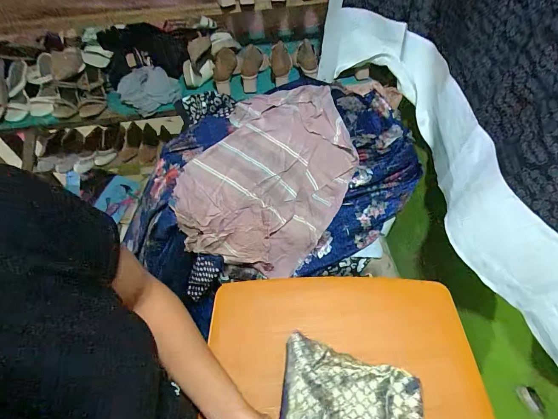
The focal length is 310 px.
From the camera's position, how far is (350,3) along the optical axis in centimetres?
105.2

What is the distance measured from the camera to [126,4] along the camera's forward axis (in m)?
1.215

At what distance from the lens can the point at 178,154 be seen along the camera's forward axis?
92.6cm

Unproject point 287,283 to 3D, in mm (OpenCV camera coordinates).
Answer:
(18, 150, 638)

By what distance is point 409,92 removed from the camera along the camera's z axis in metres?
1.028

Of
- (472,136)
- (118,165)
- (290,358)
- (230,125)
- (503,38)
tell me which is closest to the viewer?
(290,358)

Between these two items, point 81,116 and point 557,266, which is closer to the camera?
point 557,266

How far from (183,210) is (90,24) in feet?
2.904

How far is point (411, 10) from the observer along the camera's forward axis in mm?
982

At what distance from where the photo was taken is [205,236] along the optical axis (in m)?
0.792

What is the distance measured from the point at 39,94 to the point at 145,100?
377 millimetres

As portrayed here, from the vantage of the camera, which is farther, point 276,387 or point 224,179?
point 224,179

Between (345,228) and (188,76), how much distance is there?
796 millimetres

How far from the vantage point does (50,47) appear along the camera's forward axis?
3.936ft

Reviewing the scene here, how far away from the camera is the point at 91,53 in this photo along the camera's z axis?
1.169 m

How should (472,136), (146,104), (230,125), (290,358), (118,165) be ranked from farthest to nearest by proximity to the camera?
(118,165)
(146,104)
(230,125)
(472,136)
(290,358)

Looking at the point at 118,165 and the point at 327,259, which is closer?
the point at 327,259

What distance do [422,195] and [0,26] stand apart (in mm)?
1698

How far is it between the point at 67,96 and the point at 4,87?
25.7 cm

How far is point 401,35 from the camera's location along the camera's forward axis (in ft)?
3.292

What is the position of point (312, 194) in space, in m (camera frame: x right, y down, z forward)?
(0.083, -0.037, 0.787)

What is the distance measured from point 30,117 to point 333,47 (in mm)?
1162

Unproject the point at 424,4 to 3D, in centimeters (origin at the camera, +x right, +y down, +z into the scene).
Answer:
(43.2, -60.8, 93.7)
